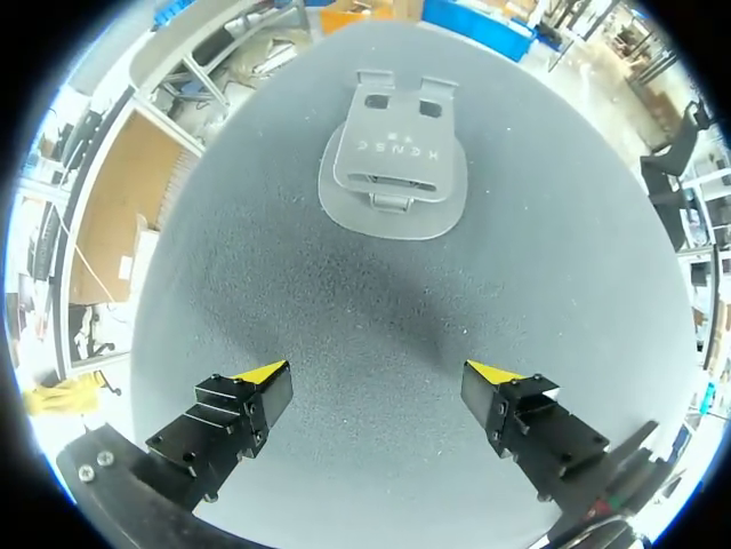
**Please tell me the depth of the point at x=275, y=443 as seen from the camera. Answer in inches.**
4.9 inches

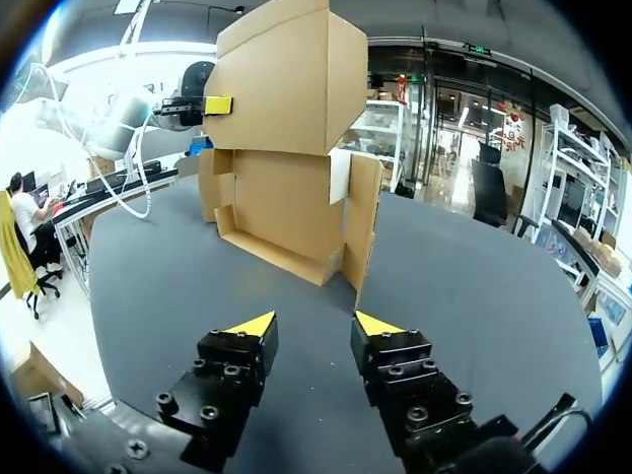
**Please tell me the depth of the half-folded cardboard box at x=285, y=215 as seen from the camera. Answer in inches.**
10.5 inches

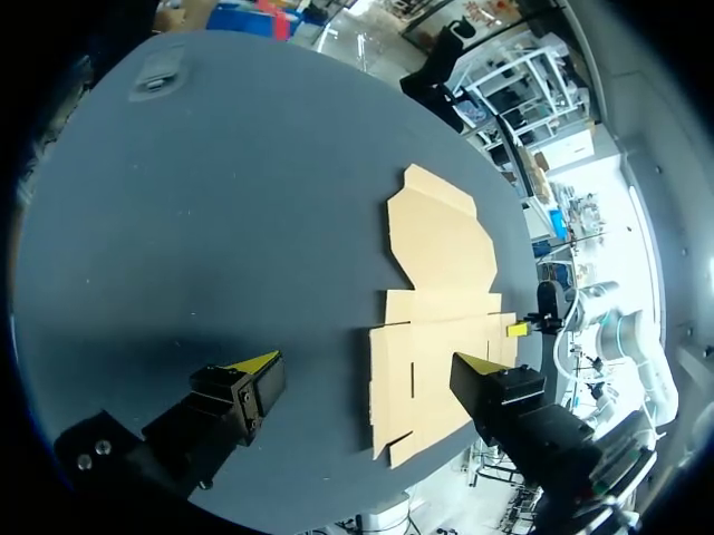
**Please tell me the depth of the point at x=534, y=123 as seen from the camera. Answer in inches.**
83.3 inches

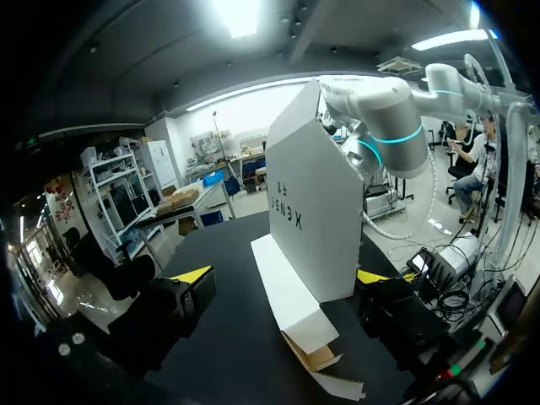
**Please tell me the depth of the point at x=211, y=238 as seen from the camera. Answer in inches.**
27.6 inches

